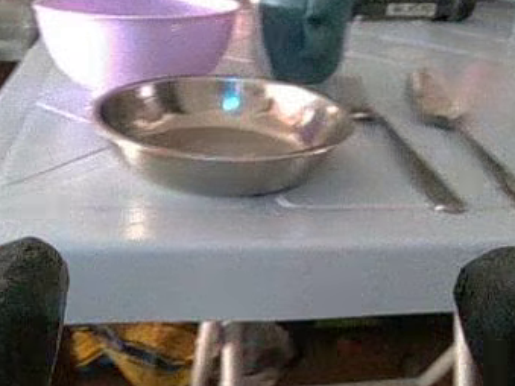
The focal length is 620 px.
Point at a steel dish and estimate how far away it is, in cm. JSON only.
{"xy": [225, 129], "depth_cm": 37.1}
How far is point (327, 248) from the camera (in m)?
0.259
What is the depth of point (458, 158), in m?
0.355
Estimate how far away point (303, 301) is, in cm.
26.5
